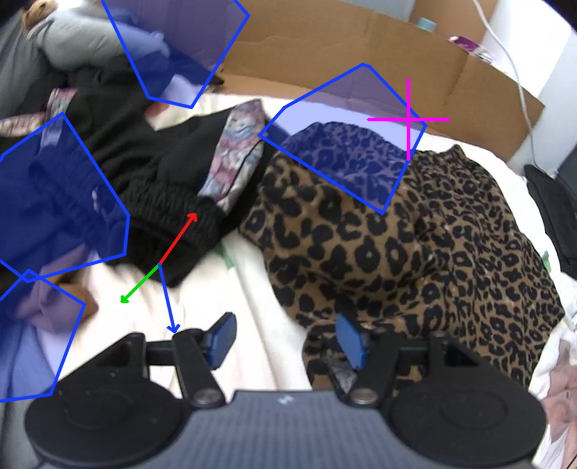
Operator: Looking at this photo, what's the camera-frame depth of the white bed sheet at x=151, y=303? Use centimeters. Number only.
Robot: 22.1
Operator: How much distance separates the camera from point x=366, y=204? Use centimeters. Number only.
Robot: 21.6
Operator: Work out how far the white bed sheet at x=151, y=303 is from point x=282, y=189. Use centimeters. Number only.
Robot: 15.5
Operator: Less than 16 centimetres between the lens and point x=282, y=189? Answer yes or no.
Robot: no
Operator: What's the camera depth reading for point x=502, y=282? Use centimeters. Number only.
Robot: 28.4
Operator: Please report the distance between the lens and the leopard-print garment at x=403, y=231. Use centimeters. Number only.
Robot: 21.3
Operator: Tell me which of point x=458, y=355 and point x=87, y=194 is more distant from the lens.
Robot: point x=87, y=194
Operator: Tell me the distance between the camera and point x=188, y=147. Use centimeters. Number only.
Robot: 23.7
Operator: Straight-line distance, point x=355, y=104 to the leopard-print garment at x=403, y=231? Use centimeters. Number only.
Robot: 44.1
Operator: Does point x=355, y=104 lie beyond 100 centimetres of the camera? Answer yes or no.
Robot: no
